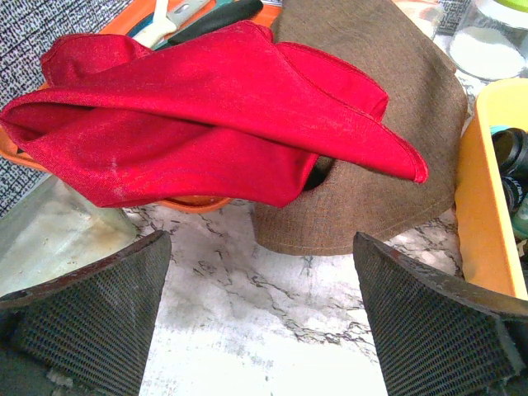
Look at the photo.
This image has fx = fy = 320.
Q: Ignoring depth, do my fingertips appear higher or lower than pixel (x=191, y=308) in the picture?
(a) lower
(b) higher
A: b
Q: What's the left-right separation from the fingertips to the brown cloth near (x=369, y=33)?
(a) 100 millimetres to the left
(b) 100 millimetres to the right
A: b
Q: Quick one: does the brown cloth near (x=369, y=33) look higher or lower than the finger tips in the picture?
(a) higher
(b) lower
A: a
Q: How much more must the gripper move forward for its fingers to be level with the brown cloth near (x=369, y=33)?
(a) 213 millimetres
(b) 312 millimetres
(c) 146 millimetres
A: a
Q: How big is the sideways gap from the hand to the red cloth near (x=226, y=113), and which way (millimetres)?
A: 15 millimetres to the left
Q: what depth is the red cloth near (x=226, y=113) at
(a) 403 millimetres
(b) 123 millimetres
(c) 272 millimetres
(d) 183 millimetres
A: d
